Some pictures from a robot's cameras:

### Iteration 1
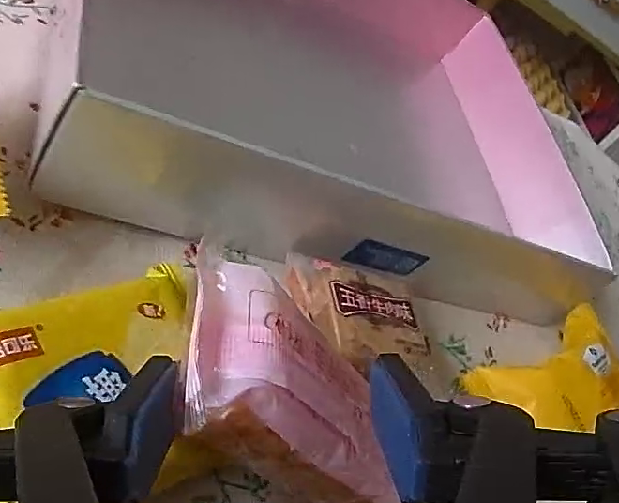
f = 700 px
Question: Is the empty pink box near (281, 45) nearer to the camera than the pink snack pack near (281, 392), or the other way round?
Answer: the pink snack pack


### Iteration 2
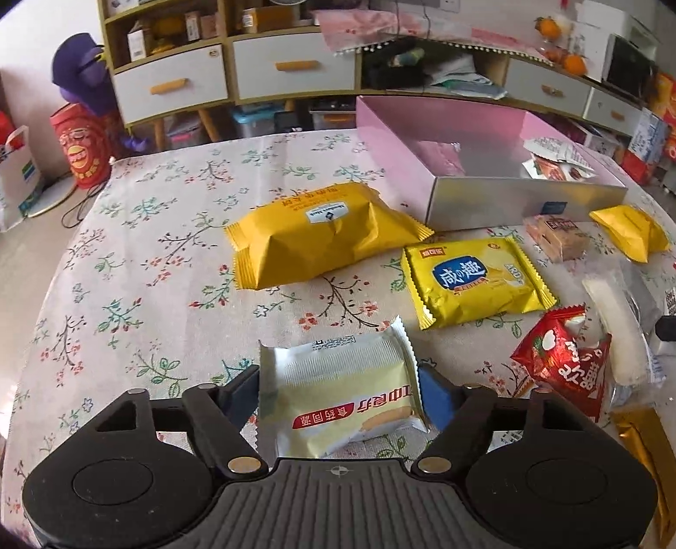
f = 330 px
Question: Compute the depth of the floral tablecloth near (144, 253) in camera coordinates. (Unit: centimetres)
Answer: 22.4cm

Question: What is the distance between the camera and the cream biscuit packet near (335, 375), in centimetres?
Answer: 13.6cm

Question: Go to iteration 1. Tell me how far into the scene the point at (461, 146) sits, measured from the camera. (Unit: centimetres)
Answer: 37.8cm

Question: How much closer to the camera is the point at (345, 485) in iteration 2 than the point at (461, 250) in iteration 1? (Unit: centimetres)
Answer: 20.1cm

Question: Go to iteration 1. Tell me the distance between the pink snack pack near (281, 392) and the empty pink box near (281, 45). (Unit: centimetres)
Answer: 22.7cm

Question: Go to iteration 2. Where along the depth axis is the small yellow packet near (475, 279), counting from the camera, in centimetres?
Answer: 17.4cm

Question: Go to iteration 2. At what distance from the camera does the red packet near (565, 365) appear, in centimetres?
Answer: 12.5cm

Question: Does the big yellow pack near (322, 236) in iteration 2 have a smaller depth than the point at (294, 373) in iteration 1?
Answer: no

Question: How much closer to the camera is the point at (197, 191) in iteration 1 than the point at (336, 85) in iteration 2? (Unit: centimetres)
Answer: 67.6cm

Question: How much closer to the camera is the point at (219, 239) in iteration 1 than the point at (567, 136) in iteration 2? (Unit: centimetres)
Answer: 95.3cm

